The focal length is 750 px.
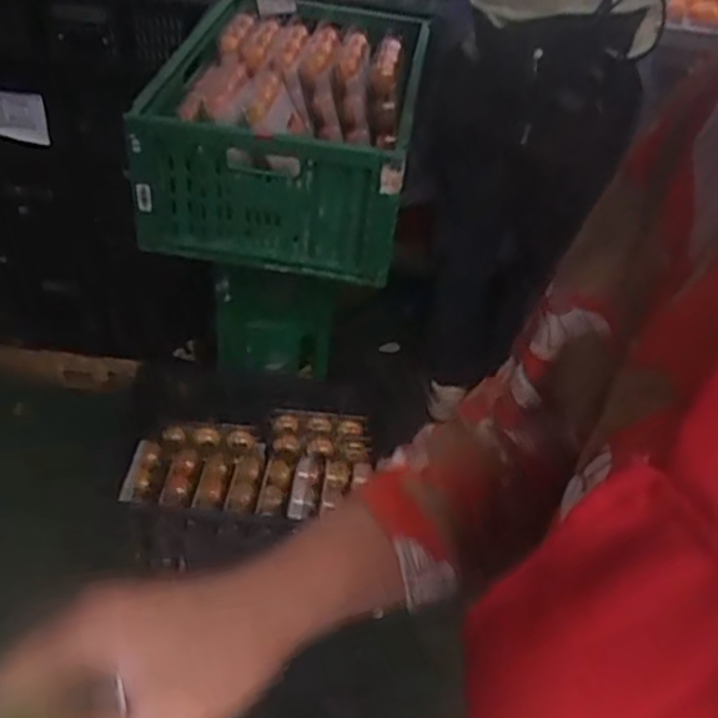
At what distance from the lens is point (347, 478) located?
135.9 cm

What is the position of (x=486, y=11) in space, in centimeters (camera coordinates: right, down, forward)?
(19.5, -53.2, 118.4)

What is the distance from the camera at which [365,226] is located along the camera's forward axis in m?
1.099

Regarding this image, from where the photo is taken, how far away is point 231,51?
50.18 inches

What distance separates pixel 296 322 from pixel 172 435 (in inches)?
12.23

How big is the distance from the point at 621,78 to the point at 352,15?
49.4 cm

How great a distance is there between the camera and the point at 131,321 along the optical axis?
1.732 metres

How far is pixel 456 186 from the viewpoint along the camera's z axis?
131.5cm

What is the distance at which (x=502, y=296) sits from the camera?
164.0 cm

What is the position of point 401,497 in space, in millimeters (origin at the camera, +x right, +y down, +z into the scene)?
(20, 66, 355)

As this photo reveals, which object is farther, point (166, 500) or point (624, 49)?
point (166, 500)

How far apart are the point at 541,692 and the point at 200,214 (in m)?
1.005

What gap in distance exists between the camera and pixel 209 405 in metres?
1.441

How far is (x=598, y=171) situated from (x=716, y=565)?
4.217 ft

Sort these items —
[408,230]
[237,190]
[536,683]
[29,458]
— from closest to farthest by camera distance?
[536,683]
[237,190]
[29,458]
[408,230]

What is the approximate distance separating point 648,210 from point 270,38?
1.208 meters

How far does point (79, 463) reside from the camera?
1352mm

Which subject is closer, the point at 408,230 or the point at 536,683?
the point at 536,683

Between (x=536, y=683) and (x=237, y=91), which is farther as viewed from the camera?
(x=237, y=91)

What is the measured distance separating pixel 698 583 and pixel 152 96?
1.057 metres

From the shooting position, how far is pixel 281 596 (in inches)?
12.42

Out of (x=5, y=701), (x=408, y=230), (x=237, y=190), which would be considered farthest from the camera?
(x=408, y=230)

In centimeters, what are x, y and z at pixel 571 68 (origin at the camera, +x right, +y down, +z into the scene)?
(32.3, -44.3, 117.8)
